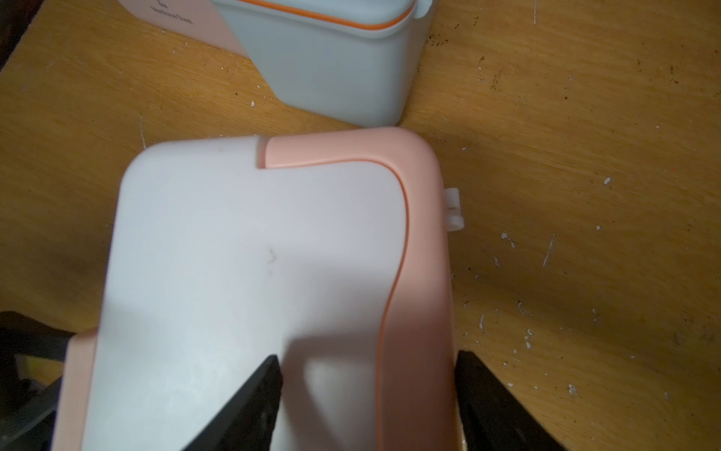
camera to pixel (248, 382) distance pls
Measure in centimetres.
8.2
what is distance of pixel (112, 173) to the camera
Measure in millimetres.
293
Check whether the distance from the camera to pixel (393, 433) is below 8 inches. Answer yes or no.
Yes.
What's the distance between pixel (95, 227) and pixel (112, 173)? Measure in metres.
0.060
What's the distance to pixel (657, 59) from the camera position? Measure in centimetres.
26.0
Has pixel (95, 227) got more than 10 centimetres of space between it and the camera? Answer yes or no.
Yes.
